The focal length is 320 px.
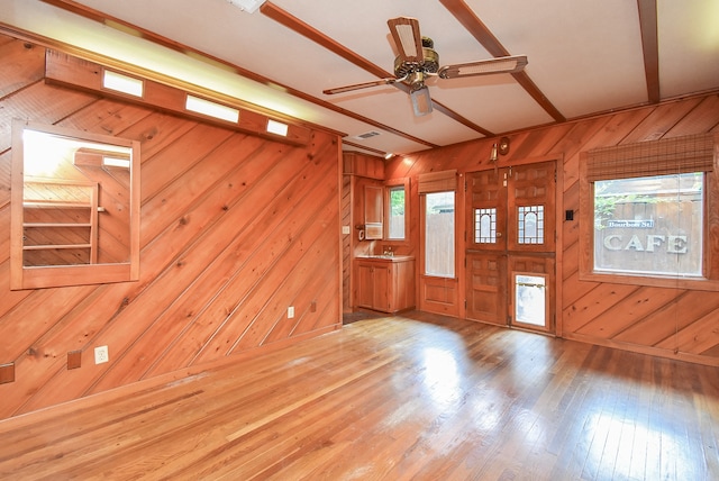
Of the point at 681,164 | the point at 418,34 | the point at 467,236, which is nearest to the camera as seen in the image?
the point at 418,34

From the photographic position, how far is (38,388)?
2.30m

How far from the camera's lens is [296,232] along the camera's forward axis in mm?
3920

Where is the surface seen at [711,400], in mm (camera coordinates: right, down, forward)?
(2738, 1245, 2518)

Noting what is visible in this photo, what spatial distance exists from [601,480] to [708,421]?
124 cm

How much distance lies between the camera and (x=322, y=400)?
8.33ft

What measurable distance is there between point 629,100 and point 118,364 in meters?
5.44

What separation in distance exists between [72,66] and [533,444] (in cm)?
401

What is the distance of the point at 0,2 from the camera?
1926 mm

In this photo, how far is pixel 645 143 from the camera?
11.4ft

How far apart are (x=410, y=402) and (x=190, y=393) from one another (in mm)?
1787

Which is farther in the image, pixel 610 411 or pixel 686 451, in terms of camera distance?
pixel 610 411

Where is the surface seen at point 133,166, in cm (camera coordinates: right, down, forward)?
(-187, -61, 267)

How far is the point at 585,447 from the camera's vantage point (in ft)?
6.49

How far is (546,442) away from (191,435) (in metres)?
2.26

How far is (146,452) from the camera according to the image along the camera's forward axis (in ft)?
6.34

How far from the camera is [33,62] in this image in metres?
2.27

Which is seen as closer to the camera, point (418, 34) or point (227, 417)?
point (418, 34)

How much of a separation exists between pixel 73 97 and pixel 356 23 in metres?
2.17

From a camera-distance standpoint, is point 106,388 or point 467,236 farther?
point 467,236

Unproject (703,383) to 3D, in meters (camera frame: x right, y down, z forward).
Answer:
(2.98, 1.24, 2.80)

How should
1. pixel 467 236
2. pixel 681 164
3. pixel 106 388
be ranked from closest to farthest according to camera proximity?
pixel 106 388
pixel 681 164
pixel 467 236

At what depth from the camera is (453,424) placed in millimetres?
2223
